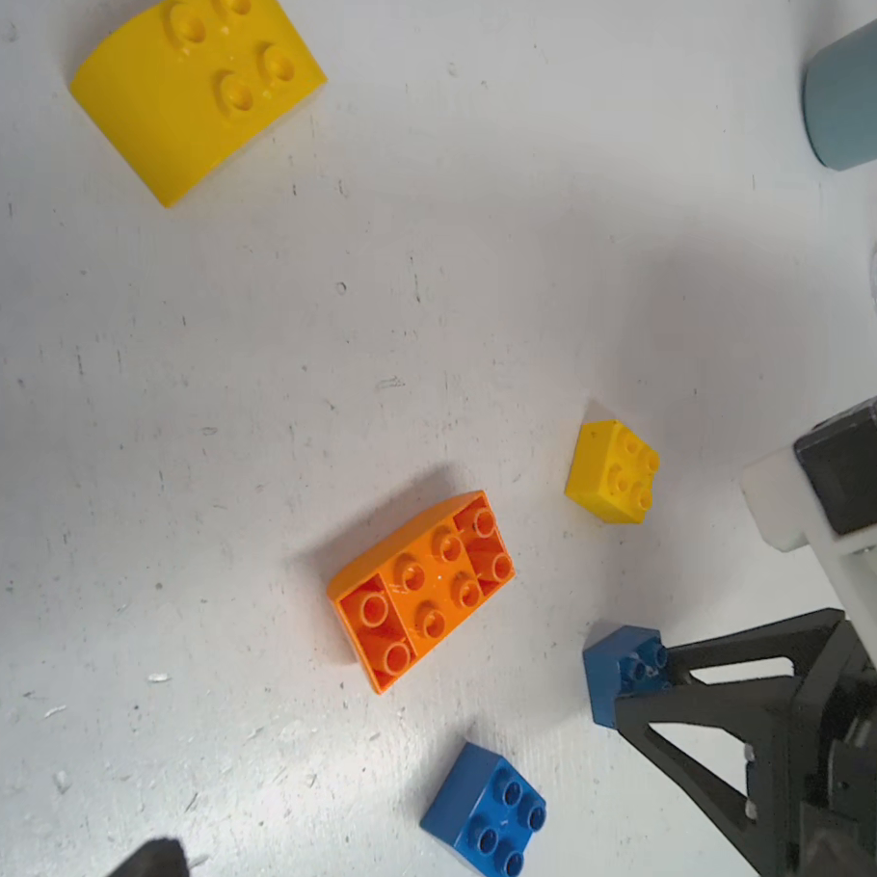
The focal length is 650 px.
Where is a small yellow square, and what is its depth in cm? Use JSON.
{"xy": [614, 460], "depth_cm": 26.9}
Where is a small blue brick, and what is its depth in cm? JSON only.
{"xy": [486, 813], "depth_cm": 22.3}
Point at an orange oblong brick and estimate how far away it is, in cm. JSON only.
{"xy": [421, 580], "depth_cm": 20.5}
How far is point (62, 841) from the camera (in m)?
0.16
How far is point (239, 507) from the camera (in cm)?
18.8
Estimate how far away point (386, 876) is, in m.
0.22
